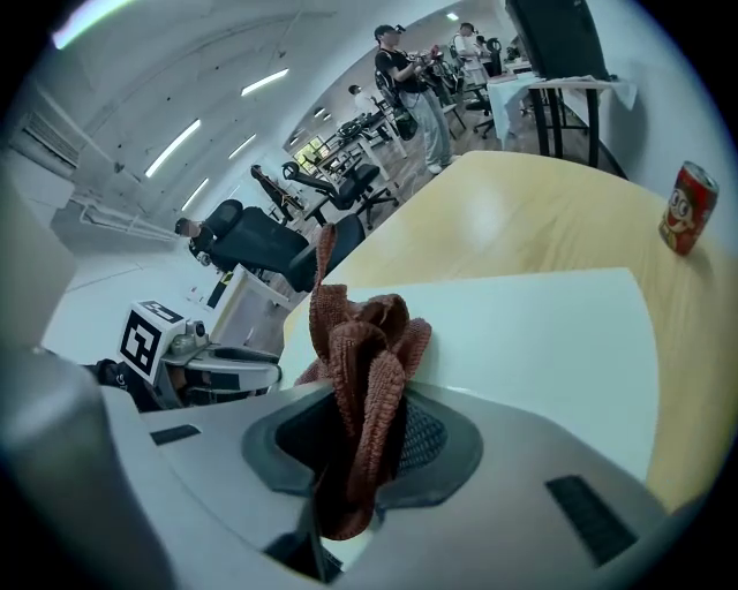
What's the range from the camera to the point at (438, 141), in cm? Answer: 151.4 cm
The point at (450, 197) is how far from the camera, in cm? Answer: 26.7 cm
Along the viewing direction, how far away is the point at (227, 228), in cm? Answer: 86.6 cm
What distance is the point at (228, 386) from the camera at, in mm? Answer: 129 mm
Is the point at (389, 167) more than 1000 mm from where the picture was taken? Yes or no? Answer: Yes
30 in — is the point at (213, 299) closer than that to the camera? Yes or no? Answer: No
